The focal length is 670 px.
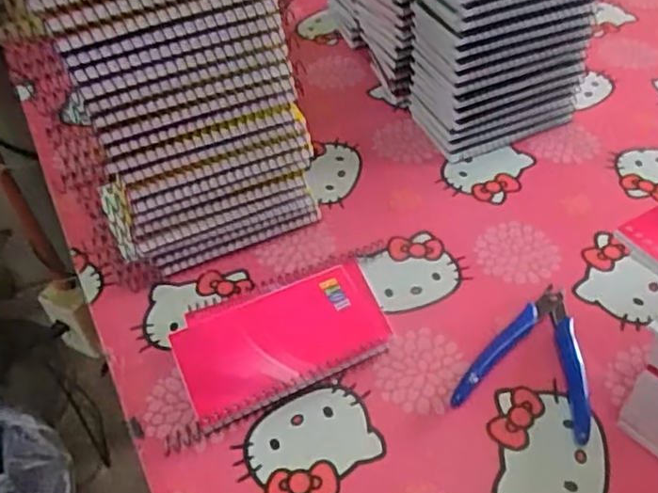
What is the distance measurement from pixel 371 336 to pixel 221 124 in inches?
6.95

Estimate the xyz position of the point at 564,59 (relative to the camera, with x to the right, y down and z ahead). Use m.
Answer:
(0.202, -0.161, 0.560)

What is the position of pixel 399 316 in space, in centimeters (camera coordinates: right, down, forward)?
(5.2, 5.1, 48.5)

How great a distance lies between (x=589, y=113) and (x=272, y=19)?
33.8cm

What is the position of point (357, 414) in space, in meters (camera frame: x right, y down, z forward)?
(0.019, 0.108, 0.435)

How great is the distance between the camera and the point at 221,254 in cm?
54.1

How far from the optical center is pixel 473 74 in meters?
0.540

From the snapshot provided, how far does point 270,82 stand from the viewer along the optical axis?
1.518ft

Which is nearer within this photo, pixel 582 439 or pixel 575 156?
pixel 582 439

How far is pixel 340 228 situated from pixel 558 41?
23.9 cm

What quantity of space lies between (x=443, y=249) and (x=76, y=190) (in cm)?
26.4

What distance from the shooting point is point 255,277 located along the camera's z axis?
20.47 inches

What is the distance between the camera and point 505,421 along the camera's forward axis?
412 mm

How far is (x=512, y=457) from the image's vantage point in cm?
39.7

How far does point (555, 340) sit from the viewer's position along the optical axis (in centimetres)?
44.4

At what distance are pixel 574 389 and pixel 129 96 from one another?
1.107 feet

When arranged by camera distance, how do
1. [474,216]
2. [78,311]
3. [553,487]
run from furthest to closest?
1. [78,311]
2. [474,216]
3. [553,487]

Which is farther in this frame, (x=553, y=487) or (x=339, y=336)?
(x=339, y=336)

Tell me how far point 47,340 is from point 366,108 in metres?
1.151

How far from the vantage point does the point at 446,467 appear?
0.400m

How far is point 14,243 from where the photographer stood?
153.1 cm

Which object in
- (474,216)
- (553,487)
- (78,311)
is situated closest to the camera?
(553,487)

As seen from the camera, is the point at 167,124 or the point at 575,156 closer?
the point at 167,124
